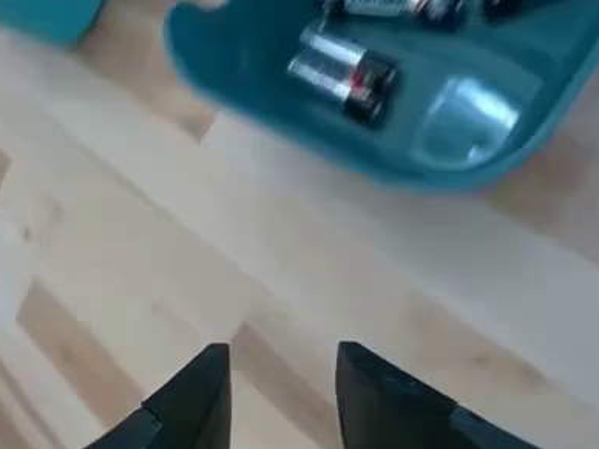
The distance separating the battery at (320, 70) from the fingertips is 16.9 cm.
